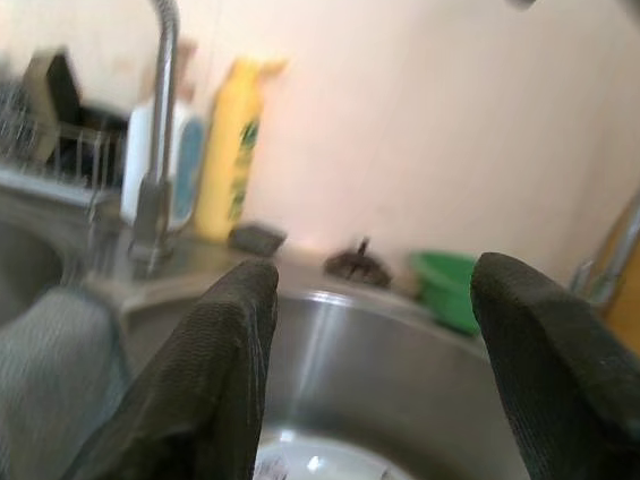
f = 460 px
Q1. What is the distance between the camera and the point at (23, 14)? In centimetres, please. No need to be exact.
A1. 49cm.

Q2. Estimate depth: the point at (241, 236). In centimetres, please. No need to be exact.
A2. 49cm.

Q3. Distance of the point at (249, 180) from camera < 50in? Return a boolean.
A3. True

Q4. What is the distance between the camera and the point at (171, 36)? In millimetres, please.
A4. 369mm.

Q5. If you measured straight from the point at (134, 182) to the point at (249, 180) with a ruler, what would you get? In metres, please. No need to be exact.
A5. 0.12m.

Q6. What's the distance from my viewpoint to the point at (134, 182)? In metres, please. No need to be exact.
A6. 0.47m.

